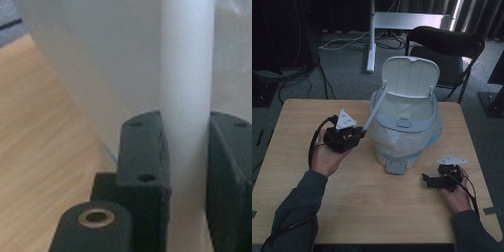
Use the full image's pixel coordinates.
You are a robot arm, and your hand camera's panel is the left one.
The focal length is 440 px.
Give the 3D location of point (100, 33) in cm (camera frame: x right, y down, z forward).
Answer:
(-0.8, -2.9, 13.7)

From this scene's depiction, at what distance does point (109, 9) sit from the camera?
12.9 centimetres

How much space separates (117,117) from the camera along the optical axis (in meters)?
0.161

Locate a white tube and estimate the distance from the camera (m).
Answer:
[187, 85], 0.099 m

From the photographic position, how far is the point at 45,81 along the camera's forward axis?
42.4cm

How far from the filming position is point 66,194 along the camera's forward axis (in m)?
0.335

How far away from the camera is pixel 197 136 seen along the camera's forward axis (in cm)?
10.4

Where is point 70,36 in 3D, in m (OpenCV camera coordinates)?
(-0.018, -0.030, 0.148)

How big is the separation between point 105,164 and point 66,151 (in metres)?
0.037

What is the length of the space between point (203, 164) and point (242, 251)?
0.032 meters

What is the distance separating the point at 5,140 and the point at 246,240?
32.5 centimetres

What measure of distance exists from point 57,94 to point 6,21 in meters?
1.094

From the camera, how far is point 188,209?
4.26 inches

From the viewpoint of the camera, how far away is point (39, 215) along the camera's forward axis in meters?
0.326

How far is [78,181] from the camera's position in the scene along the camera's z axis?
1.127ft
